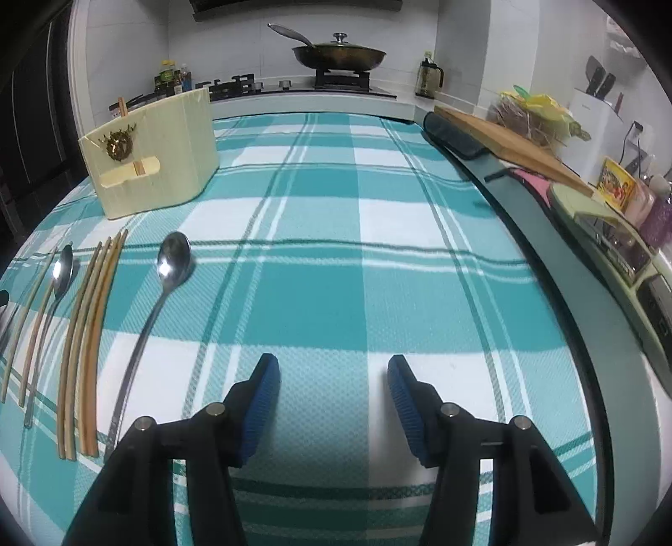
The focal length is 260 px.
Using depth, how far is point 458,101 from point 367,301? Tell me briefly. About 90.9 cm, straight-line.
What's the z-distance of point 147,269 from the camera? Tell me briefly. 18.0 cm, roughly.
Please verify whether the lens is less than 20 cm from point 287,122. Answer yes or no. no
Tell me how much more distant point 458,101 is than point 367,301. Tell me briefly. About 46.8 cm further away.
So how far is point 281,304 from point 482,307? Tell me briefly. My estimate is 14.2 cm.
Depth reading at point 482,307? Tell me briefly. It's 16.5 cm away.
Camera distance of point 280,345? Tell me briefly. I'd estimate 14.4 cm.
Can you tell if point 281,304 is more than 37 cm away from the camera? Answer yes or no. no
